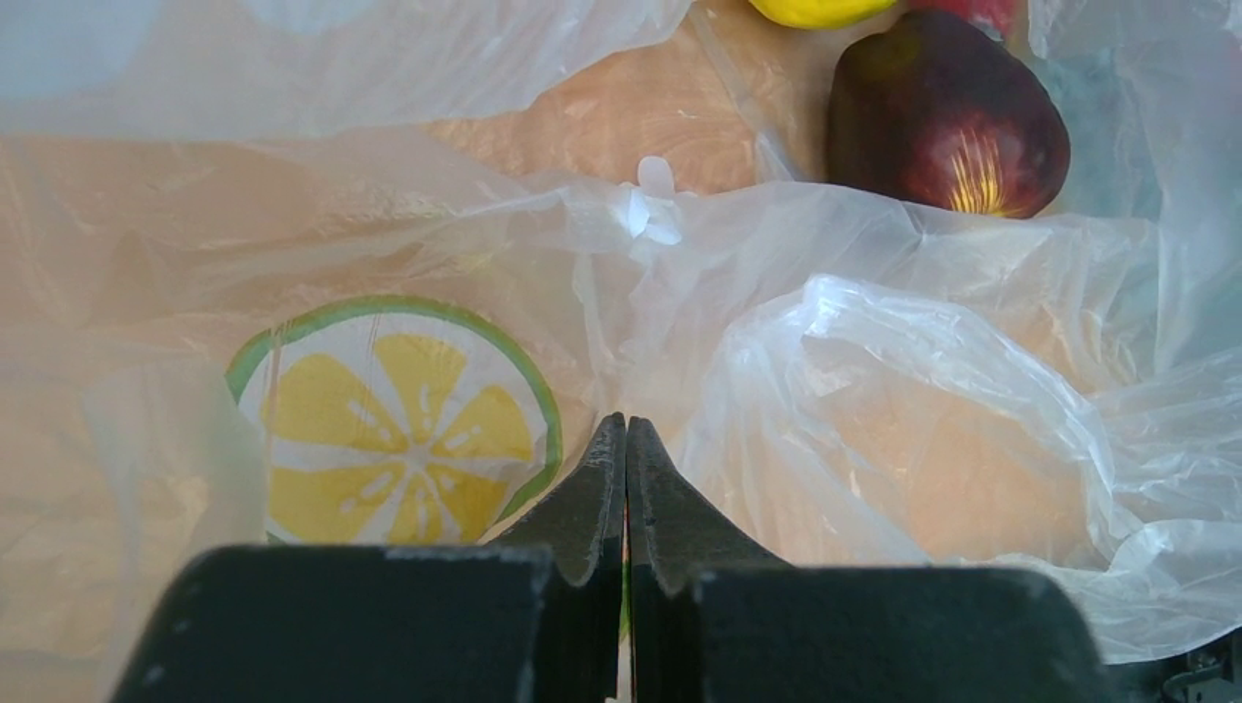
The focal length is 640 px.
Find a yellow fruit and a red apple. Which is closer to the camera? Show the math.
Yellow fruit: pixel (403, 410), depth ≈ 14.8 cm
Red apple: pixel (946, 128), depth ≈ 19.6 cm
Depths: 14.8 < 19.6
Answer: yellow fruit
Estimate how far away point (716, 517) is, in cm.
9.0
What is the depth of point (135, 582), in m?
0.162
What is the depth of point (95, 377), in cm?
16.6
